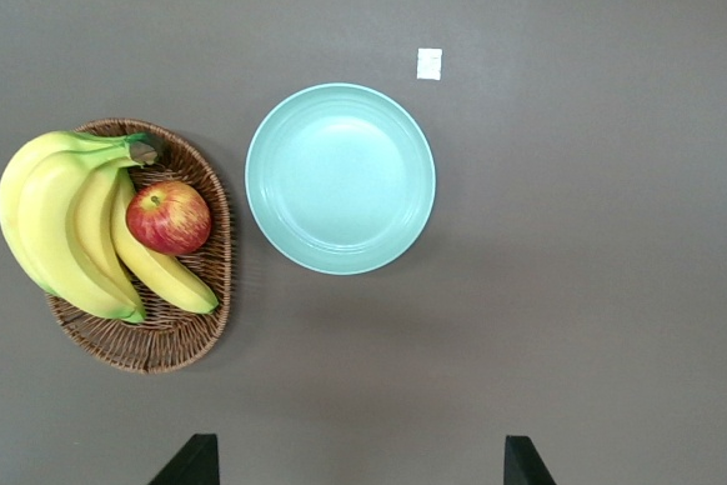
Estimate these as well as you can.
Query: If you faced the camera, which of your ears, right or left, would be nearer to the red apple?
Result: right
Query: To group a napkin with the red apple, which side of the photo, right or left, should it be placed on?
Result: left
